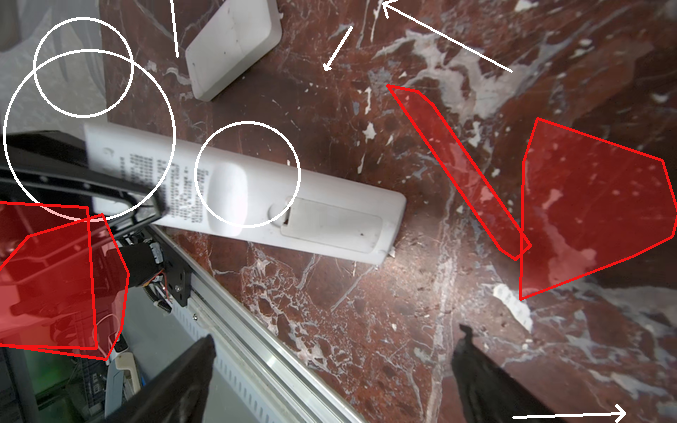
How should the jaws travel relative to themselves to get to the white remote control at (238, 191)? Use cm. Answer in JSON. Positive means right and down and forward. {"right_cm": -5.0, "down_cm": -3.7, "forward_cm": 6.4}
